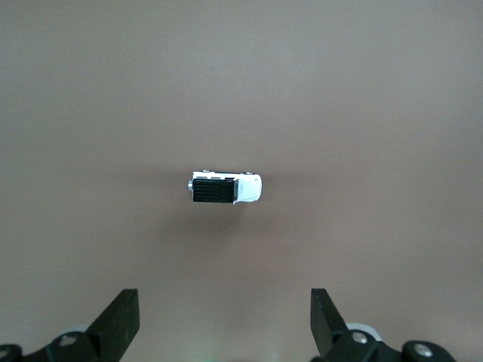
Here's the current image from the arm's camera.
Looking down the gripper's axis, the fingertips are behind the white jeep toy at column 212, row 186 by 34.3 cm.
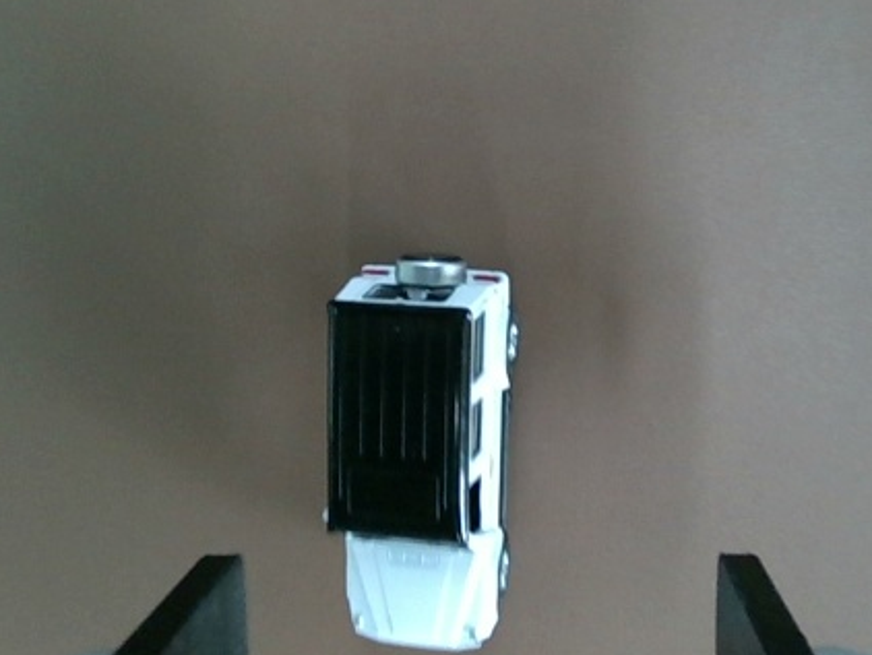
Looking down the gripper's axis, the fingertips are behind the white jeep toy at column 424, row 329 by 6.7 cm.
